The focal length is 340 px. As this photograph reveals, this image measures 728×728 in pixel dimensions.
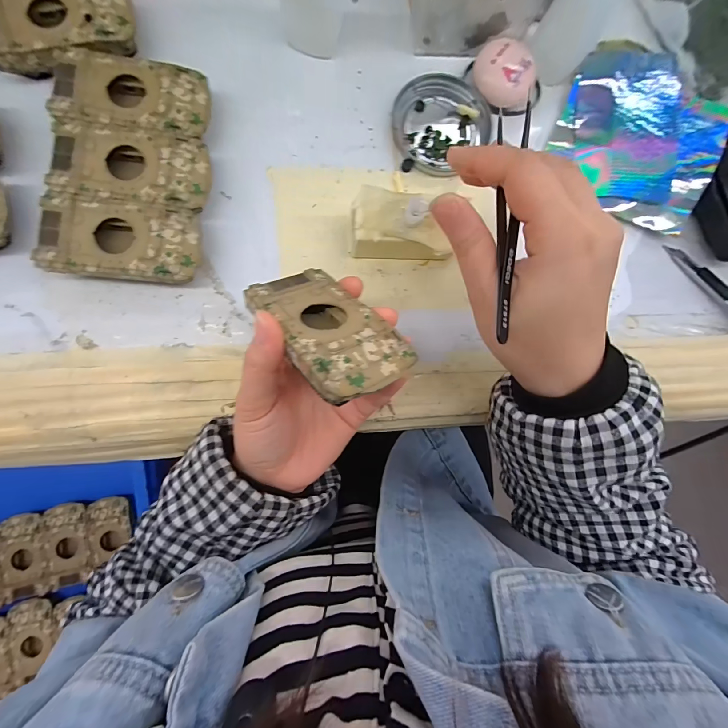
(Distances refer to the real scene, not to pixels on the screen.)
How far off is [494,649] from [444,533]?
0.260 ft

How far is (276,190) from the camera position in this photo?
0.26m

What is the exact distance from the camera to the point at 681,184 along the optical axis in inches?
10.61

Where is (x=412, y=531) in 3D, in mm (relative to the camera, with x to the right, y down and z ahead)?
(35, 122, 244)

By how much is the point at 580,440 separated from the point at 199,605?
0.22 meters

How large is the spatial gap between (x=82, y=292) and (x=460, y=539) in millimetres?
317

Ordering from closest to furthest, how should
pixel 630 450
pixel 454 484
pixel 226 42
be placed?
pixel 630 450 < pixel 226 42 < pixel 454 484

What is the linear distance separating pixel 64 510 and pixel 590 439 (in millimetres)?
573

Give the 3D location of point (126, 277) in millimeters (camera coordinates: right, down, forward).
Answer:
(-155, -57, 220)

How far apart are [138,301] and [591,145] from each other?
0.37 m

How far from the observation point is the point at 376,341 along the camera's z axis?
163 millimetres

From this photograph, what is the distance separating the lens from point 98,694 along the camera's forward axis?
137 mm

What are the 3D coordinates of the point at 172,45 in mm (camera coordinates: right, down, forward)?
(-146, -242, 255)

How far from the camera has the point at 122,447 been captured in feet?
0.76

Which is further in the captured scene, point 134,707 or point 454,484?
point 454,484

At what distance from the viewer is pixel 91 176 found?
220 mm

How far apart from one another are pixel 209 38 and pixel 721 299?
18.26 inches

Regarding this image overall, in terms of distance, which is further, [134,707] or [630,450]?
[630,450]

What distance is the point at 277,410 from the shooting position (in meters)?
0.19

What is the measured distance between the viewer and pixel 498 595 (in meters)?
0.18

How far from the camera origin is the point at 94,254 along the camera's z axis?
218 millimetres

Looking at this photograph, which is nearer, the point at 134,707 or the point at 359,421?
the point at 134,707

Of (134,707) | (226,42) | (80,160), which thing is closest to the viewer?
(134,707)
